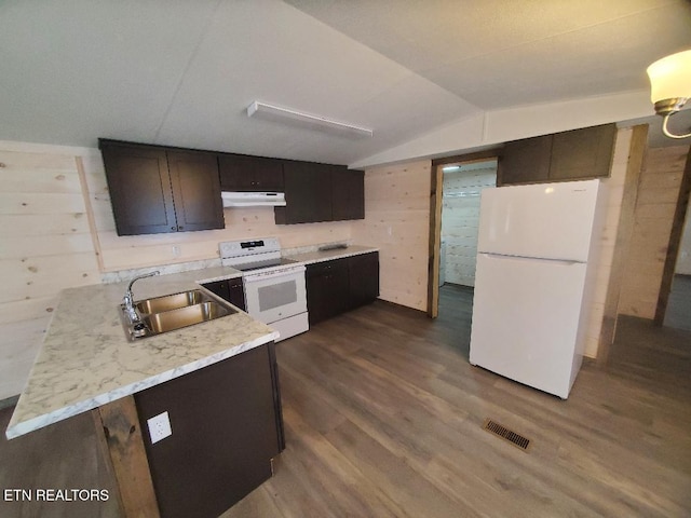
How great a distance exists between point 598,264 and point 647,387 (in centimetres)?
108

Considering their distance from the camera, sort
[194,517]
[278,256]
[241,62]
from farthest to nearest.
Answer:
[278,256], [241,62], [194,517]

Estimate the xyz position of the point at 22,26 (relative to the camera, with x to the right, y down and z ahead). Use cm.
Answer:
(-140, -101, 112)

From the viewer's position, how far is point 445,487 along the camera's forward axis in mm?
1501

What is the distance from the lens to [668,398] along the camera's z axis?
2.07 meters

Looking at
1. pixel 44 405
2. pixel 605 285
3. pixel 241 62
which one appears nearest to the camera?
pixel 44 405

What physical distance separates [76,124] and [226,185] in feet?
3.85

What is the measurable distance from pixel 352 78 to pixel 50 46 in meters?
1.61

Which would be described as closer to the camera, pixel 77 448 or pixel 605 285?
pixel 77 448

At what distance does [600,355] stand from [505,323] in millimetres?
1108

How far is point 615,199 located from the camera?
228 cm

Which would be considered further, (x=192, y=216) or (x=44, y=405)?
(x=192, y=216)

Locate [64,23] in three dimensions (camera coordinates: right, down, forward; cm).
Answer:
(-124, -104, 114)

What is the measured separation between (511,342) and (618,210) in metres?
1.49

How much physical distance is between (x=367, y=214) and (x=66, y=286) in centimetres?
370

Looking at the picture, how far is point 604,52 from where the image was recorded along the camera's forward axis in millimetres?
1477

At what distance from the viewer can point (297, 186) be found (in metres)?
3.48

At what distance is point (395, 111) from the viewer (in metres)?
2.44

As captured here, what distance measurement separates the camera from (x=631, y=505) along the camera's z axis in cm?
137

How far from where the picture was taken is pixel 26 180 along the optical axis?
2.14 m

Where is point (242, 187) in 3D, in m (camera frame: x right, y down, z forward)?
(-1.19, -0.83, 2.98)

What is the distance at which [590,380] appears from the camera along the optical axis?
232 centimetres

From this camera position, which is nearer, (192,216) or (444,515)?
(444,515)
